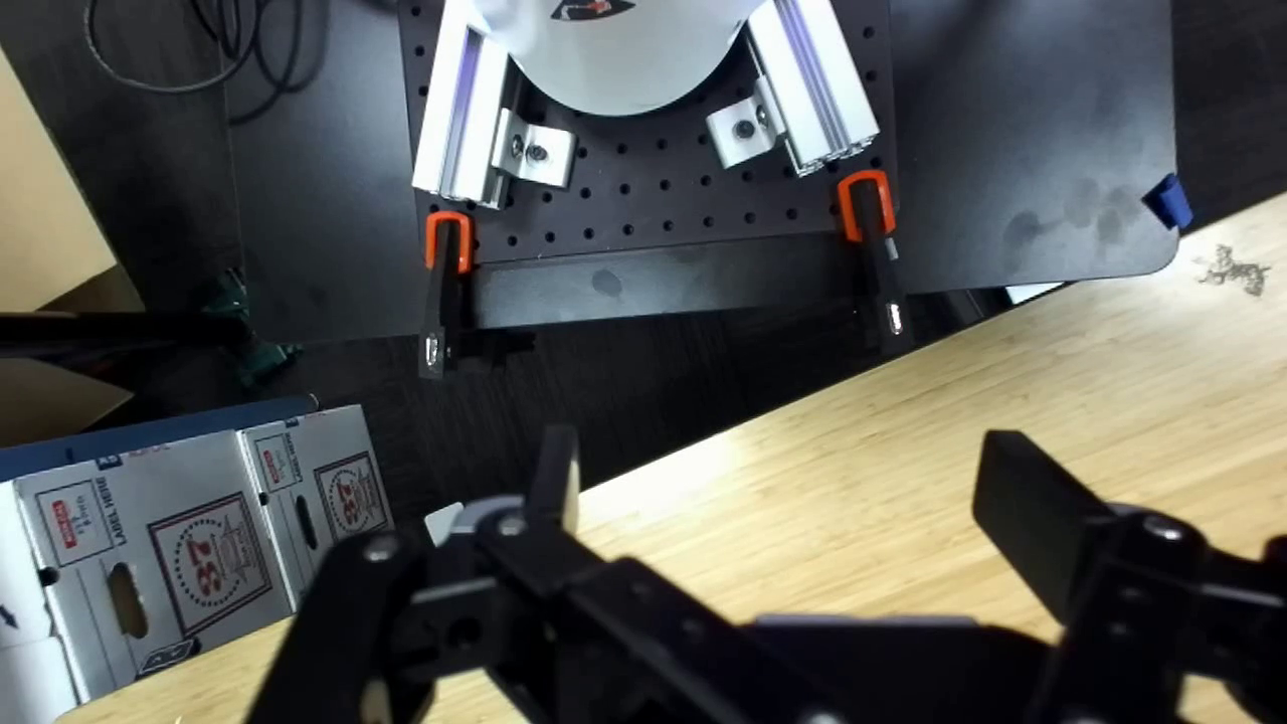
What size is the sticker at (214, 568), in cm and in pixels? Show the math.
True size: about 14.4 cm
Opposite edges: (194, 508), (229, 614)
Apparent size = sqrt((229 - 194)^2 + (614 - 508)^2) = 112 px
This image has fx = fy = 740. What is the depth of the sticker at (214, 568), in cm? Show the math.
Distance = focal length * true size / apparent size = 740 * 14.4 / 112 = 95.1 cm
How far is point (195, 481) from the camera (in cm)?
96.5
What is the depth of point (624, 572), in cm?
9.6
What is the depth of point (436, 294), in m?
0.470
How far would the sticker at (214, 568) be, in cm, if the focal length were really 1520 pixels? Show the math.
Distance = focal length * true size / apparent size = 1520 * 14.4 / 112 = 195.4 cm
